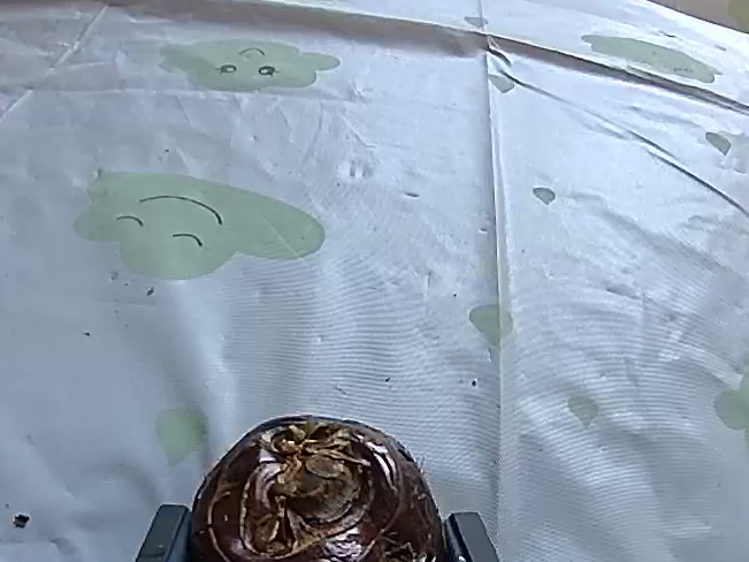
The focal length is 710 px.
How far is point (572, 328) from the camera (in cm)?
16.7
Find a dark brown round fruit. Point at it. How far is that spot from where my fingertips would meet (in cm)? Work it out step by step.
Where the fingertips would meet: pixel (322, 539), depth ≈ 12.9 cm
Dark brown round fruit: pixel (318, 530), depth ≈ 10.4 cm
Forward = object depth − fingertip depth = 10.4 − 12.9 = -2.5 cm
Right of the fingertips ≈ -0.1 cm
Down from the fingertips ≈ -0.9 cm
Total distance = √(forward² + right² + down²) = √((-2.5)² + (-0.1)² + (-0.9)²) = 2.7 cm
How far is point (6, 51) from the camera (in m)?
0.255
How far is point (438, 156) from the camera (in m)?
0.214
